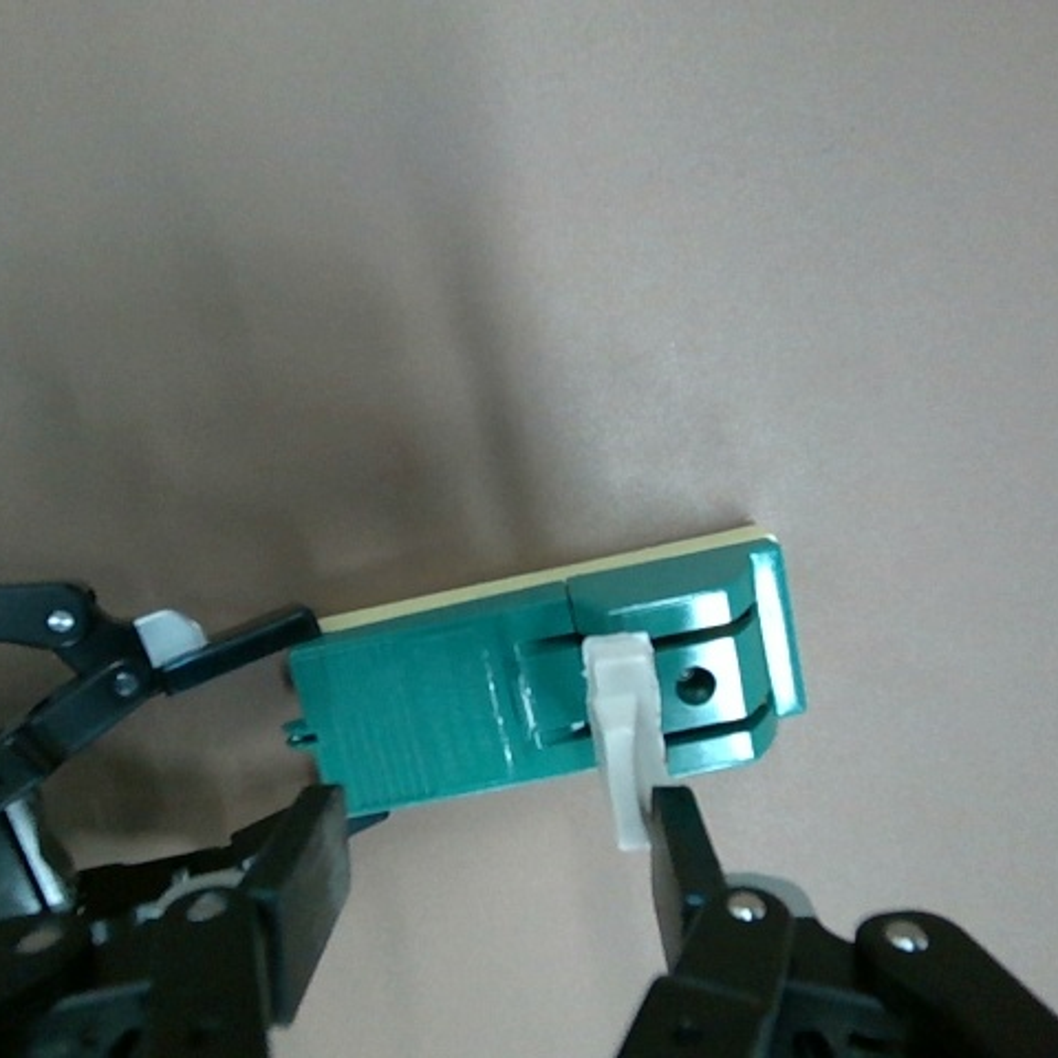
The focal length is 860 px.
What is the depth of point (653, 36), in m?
0.208
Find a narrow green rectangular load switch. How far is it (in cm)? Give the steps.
Location: (452, 693)
Edge pixels: (292, 742), (792, 635)
Apparent size = sqrt((792 - 292)**2 + (742 - 635)**2) = 511 px
True size ~ 12.3 cm
Depth = focal length * true size / apparent size = 860 * 12.3 / 511 = 20.7 cm
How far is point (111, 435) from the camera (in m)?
0.218
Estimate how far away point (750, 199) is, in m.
0.215
